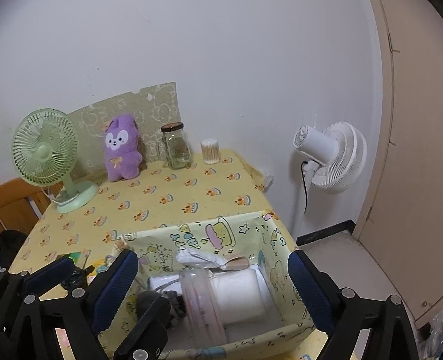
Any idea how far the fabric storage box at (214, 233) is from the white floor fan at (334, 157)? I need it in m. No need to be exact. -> About 0.59 m
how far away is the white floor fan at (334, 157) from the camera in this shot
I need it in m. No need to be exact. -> About 0.62 m
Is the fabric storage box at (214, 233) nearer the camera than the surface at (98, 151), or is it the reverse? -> The fabric storage box at (214, 233)
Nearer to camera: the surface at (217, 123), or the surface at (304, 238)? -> The surface at (217, 123)
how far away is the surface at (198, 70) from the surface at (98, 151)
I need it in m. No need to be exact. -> About 0.48 m
